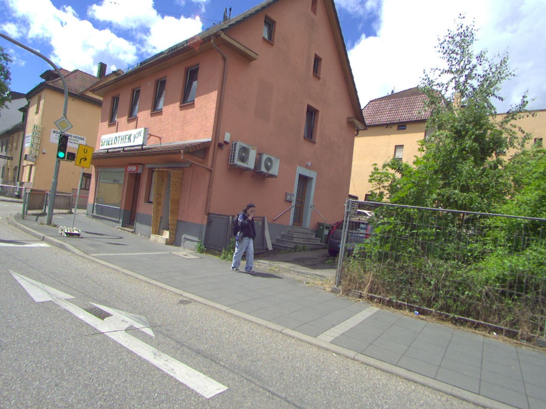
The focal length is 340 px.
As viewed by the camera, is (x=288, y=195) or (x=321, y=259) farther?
(x=288, y=195)

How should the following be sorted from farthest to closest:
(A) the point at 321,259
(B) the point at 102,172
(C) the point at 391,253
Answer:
1. (B) the point at 102,172
2. (A) the point at 321,259
3. (C) the point at 391,253

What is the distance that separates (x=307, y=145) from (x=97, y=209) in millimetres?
10562

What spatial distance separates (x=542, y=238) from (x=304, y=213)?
30.3 ft

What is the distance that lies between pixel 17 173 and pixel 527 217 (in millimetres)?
34828

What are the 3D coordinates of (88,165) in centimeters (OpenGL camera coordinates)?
(-555, 112, -993)

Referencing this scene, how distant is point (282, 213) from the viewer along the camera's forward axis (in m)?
13.3

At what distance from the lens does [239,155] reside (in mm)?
10839

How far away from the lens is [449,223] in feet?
27.5

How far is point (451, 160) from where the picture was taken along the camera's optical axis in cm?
833

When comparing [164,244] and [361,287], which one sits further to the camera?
[164,244]

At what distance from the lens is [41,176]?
2494 cm

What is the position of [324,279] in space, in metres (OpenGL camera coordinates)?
(1.24, -1.78, -8.26)

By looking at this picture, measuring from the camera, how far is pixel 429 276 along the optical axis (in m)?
6.37

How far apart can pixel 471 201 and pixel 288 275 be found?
175 inches

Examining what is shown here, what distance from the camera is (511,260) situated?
618cm

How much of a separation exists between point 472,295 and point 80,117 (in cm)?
2939

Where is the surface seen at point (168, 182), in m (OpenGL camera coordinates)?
(-3.80, 0.77, -12.14)

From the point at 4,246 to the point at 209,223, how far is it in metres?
5.15

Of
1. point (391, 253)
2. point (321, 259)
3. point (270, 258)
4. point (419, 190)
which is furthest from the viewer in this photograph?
point (321, 259)

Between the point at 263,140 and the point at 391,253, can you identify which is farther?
the point at 263,140

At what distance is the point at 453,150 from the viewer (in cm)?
842

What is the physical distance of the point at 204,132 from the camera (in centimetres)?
1089
